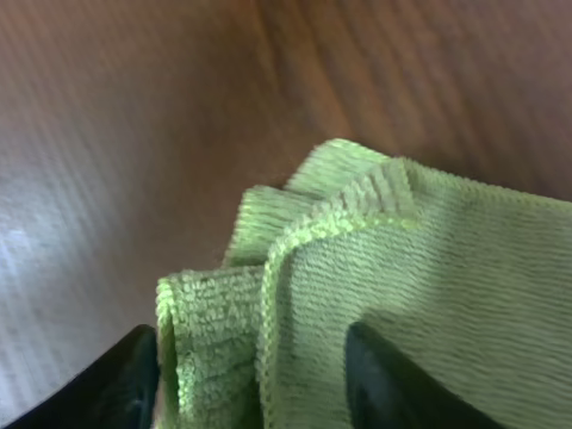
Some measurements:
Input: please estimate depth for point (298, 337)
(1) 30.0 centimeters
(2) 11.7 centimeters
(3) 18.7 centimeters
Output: (2) 11.7 centimeters
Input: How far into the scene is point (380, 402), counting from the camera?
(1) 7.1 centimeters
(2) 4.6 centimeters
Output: (1) 7.1 centimeters
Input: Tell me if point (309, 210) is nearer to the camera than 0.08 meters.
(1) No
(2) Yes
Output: (1) No
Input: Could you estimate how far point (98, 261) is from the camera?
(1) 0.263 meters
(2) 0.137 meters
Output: (2) 0.137 meters
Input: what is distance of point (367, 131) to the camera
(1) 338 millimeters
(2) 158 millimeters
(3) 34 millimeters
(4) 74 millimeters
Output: (2) 158 millimeters
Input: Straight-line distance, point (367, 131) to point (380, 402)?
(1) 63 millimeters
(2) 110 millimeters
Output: (2) 110 millimeters
